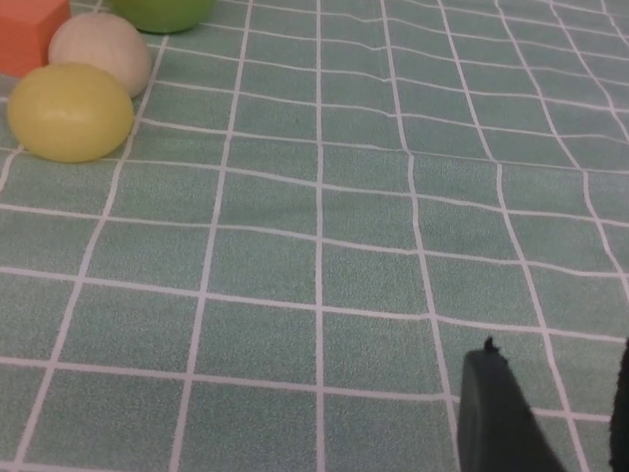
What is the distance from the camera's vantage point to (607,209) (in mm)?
337

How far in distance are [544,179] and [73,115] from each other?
230 millimetres

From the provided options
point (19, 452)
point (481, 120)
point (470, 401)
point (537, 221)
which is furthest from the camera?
point (481, 120)

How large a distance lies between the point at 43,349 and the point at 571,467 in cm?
18.7

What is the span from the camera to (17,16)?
0.343 meters

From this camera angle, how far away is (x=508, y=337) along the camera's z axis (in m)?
0.269

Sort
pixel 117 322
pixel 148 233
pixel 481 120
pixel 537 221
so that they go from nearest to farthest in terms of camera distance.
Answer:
pixel 117 322 < pixel 148 233 < pixel 537 221 < pixel 481 120

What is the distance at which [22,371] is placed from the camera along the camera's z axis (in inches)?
9.18

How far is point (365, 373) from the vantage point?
248 mm

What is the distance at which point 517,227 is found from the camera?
0.319m

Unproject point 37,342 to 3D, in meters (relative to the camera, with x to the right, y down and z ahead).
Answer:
(-0.100, 0.038, 0.243)

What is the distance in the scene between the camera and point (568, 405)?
0.819 feet

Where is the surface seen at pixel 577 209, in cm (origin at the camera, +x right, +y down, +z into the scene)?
(12.7, -1.3, 33.4)

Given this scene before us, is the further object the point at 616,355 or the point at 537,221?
the point at 537,221

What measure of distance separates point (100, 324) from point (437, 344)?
127mm

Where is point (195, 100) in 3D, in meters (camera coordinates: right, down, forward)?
(-0.064, -0.073, 0.366)

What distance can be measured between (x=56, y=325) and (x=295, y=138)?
0.157 m

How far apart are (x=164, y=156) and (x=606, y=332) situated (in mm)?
211

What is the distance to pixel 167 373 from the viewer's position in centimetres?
23.8

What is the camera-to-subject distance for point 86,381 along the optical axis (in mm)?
233

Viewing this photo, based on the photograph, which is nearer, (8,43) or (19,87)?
(19,87)

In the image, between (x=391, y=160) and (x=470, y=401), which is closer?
(x=470, y=401)

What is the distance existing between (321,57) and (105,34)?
0.443ft
